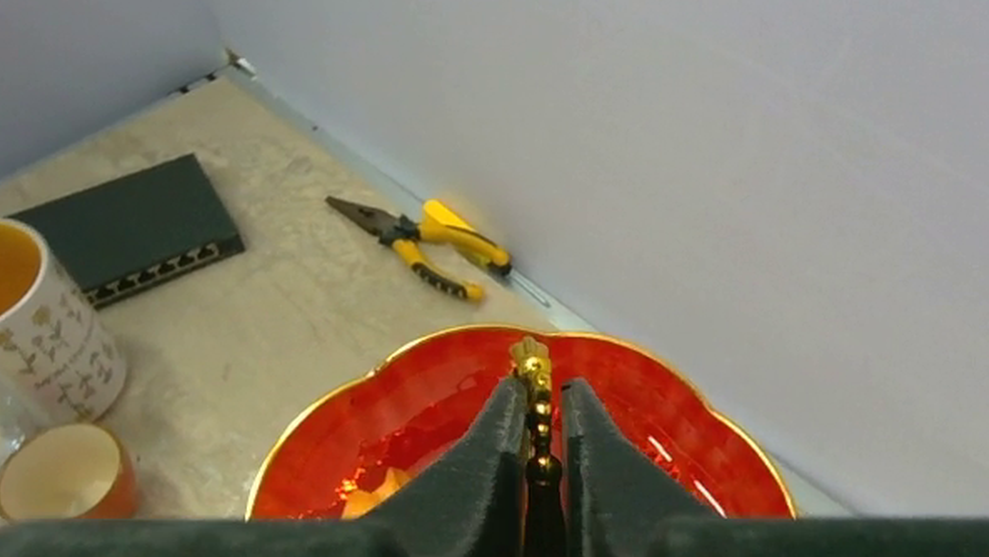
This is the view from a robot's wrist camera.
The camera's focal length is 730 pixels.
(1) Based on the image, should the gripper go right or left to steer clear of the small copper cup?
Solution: right
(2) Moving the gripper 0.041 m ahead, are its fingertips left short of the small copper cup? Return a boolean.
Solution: true
